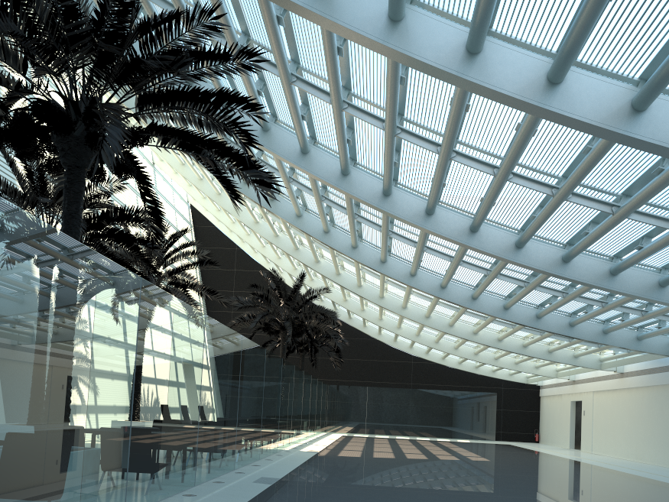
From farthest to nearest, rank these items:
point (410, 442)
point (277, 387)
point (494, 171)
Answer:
point (410, 442) → point (277, 387) → point (494, 171)

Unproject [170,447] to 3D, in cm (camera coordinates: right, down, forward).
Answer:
(-217, 258, 854)

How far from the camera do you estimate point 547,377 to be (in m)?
32.1

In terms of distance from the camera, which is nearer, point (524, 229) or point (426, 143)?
point (426, 143)

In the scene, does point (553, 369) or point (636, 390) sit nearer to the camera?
point (636, 390)

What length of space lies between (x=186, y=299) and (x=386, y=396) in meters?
19.2

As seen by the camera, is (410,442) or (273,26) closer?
(273,26)

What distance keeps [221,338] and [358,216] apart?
22.3 feet

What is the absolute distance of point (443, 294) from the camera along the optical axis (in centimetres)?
1950

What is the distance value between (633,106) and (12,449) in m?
7.00

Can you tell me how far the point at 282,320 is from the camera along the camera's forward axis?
2671 cm

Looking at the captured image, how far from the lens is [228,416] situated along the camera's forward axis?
39.0 ft

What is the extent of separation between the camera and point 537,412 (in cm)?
3643

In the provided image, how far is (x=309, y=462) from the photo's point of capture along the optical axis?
51.5 ft

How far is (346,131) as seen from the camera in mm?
12739

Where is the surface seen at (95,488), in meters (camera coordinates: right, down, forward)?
(-2.33, 2.30, 6.22)

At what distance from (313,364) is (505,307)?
19.0 m

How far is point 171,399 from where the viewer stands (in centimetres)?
859

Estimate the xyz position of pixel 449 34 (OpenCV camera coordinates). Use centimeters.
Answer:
(129, -238, 797)

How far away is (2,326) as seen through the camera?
4751mm

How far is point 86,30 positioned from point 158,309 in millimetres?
3117

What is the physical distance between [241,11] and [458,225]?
18.7 ft

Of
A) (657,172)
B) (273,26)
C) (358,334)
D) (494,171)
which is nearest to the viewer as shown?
(657,172)
